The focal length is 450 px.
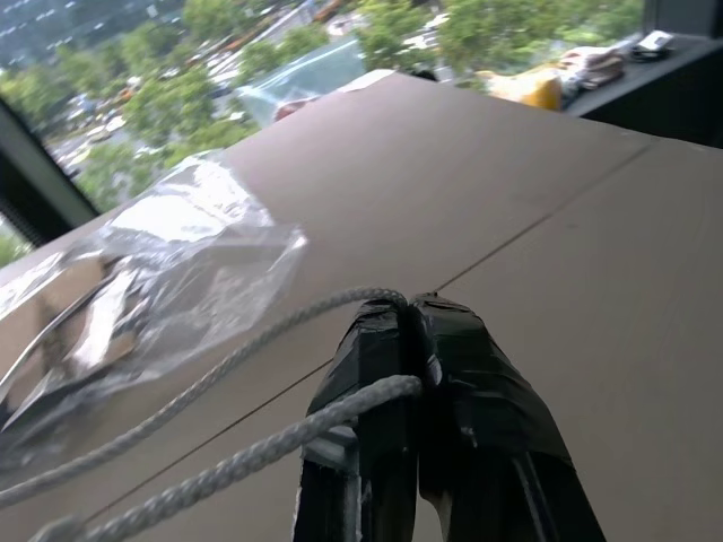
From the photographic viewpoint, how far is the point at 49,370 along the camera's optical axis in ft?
0.87

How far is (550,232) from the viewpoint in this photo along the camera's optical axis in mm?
233

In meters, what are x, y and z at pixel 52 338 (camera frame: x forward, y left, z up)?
(0.277, 0.192, -0.042)

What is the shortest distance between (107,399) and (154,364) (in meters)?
0.04

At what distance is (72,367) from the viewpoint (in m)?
0.27

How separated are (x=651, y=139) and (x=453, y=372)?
269 mm

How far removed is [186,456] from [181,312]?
0.321 ft

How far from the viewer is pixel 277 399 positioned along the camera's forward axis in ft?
0.69

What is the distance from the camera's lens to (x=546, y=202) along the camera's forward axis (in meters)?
0.25

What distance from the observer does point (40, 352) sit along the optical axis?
272mm

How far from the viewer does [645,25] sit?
2.999 ft

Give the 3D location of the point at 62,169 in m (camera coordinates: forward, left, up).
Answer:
(0.875, 0.585, 0.201)

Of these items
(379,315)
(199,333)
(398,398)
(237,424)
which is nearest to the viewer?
(398,398)

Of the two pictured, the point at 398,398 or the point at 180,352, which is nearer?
the point at 398,398

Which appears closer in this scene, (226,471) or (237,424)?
(226,471)

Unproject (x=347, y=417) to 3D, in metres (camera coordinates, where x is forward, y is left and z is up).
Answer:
(0.056, 0.001, -0.018)

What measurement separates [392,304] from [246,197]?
278 mm

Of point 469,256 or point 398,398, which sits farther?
point 469,256

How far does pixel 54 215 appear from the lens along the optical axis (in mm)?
828

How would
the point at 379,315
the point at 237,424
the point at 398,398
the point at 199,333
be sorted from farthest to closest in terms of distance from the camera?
the point at 199,333
the point at 237,424
the point at 379,315
the point at 398,398

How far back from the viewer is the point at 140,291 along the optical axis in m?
0.29

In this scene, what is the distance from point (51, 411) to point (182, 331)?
3.61 inches

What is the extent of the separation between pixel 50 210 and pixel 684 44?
125.4 cm
